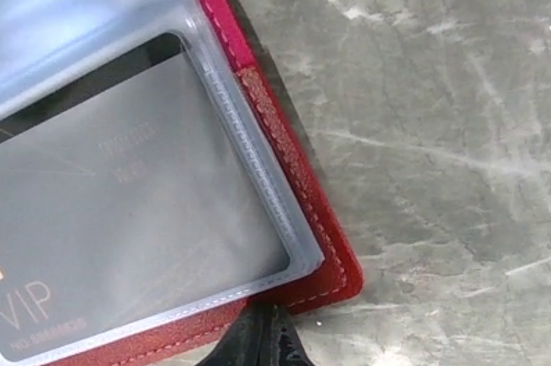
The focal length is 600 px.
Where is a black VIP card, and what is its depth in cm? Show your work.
Position in the image: (88, 218)
Endpoints: (29, 106), (136, 319)
Span in the image = √((136 − 29)² + (319 − 106)²) = 238 px
Real span ≈ 5.5 cm
Depth = focal length × real span ÷ span in the image = 600 × 5.5 ÷ 238 = 13.9 cm
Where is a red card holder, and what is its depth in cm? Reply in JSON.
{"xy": [332, 283], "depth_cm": 14.3}
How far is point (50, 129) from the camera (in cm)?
12.7
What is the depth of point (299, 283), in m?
0.144
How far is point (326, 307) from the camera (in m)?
0.148
